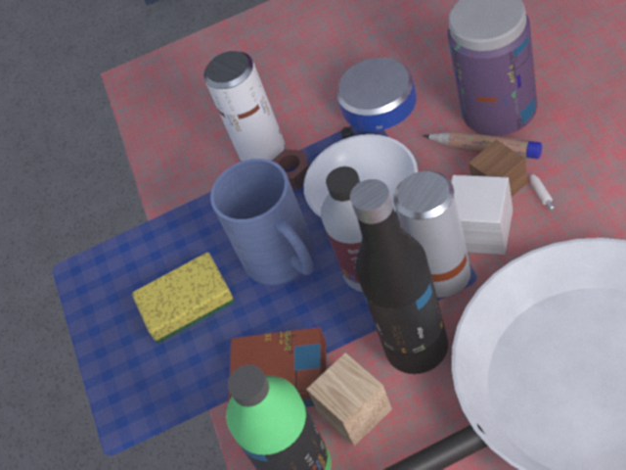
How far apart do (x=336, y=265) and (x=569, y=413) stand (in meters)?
0.276

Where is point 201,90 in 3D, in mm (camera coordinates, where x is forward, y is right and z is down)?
(1237, -133, -173)

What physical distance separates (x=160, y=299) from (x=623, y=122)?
1.650 ft

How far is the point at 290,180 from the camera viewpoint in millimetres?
1098

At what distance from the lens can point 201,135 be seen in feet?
3.911

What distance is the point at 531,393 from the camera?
2.971 ft

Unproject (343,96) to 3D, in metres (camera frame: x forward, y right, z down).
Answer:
(1.125, 0.034, -0.151)

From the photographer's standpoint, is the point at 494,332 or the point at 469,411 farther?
the point at 494,332

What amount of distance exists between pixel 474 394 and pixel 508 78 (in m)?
0.318

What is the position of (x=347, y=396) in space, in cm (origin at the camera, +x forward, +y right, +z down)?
(89.6, 3.0, 13.9)

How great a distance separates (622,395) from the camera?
2.904 ft

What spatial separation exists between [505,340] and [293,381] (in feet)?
0.642

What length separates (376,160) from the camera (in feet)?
3.594

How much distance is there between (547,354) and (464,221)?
14.4 centimetres

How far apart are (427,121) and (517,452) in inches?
15.83

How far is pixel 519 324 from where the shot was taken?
94.8cm

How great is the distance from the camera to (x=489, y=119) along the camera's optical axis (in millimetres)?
1063

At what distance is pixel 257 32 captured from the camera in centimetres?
127.4

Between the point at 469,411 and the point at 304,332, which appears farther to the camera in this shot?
the point at 304,332

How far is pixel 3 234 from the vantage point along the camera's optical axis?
7.078 feet
